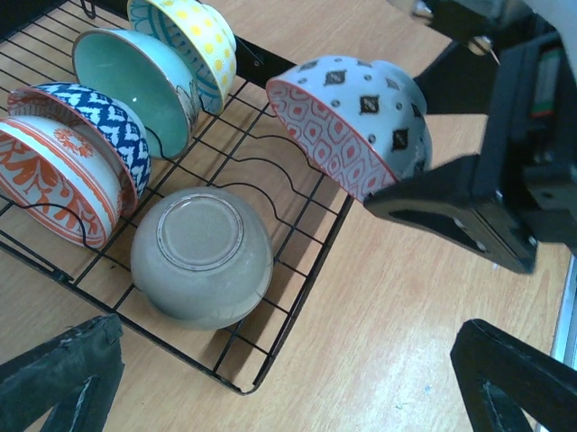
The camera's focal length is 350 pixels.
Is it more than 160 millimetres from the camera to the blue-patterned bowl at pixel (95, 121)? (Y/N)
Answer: Y.
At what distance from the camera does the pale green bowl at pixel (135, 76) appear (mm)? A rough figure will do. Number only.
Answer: 314
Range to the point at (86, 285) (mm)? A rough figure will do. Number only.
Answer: 294
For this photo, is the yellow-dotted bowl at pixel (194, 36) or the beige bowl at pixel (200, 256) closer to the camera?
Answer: beige bowl
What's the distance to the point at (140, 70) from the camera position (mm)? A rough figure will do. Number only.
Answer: 309
